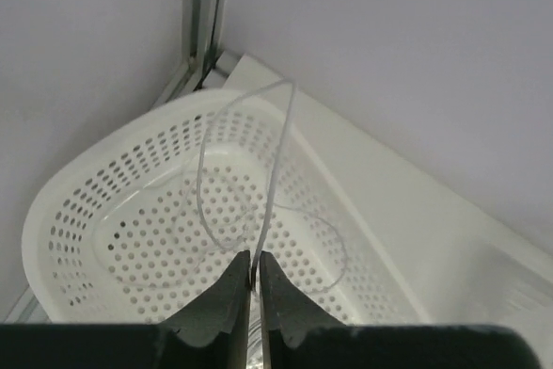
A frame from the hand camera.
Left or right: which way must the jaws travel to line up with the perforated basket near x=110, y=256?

left

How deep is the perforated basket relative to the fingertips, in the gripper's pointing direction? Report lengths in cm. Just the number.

11.2

